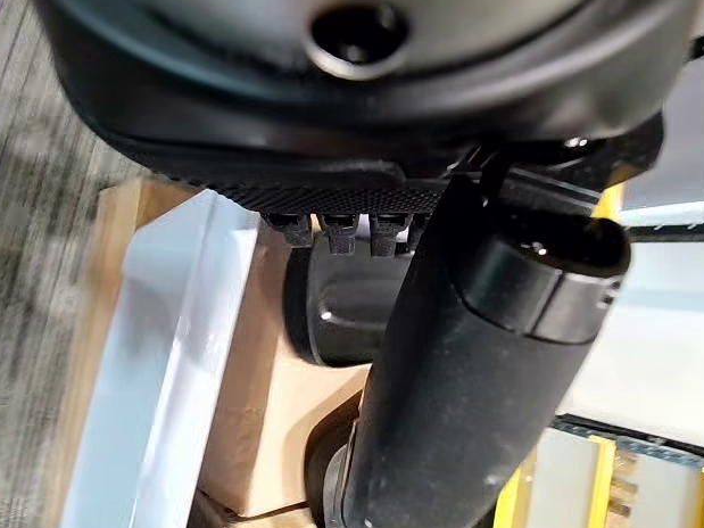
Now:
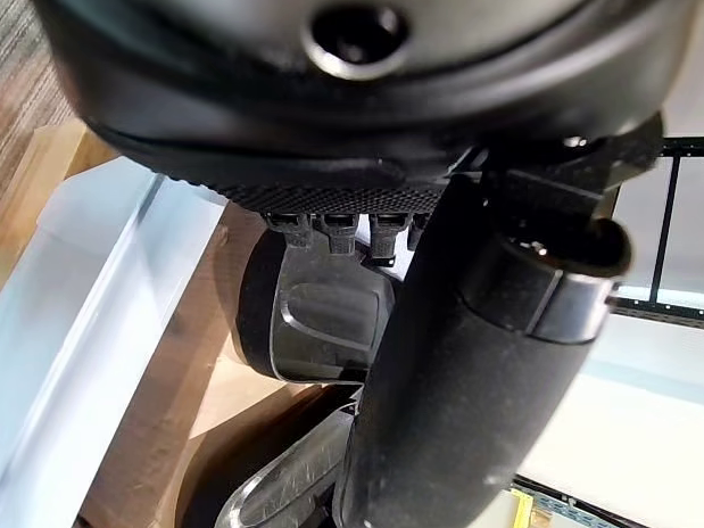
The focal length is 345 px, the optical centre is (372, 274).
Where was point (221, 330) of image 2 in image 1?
[273, 333]
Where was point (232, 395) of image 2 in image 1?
[291, 385]
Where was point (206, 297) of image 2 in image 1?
[256, 310]
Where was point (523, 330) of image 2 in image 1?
on the gripper
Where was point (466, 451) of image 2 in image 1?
on the gripper
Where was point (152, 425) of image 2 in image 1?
[237, 415]
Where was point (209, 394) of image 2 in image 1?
[273, 386]
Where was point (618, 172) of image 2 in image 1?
on the gripper
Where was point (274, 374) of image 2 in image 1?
[319, 365]
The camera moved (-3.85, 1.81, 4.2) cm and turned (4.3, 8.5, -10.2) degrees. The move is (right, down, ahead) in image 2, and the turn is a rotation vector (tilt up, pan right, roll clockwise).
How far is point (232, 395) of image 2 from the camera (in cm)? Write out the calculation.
Same point in image 1: (291, 385)
Lens distortion: small
With the camera's turn undone = (291, 385) rotated by (-4.3, -8.5, 10.2) degrees = (209, 399)
Shift in x = 209 - 232 = -23 px
Pixels from centre = 209 - 372 = -163 px
Depth = (focal length × move right - pixels from centre × move ahead) / shift = (345 × (-3.85) - (-163) × 4.2) / (-23) = (-1328.25 - (-684.6)) / (-23) = -643.65 / (-23) = 28.0 cm
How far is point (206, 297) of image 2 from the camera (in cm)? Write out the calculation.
Same point in image 1: (256, 310)
Lens distortion: small
With the camera's turn undone = (256, 310) rotated by (-4.3, -8.5, 10.2) degrees = (187, 312)
Shift in x = 187 - 206 = -19 px
Pixels from centre = 187 - 372 = -185 px
Depth = (focal length × move right - pixels from centre × move ahead) / shift = (345 × (-3.85) - (-185) × 4.2) / (-19) = (-1328.25 - (-777)) / (-19) = -551.25 / (-19) = 29.0 cm
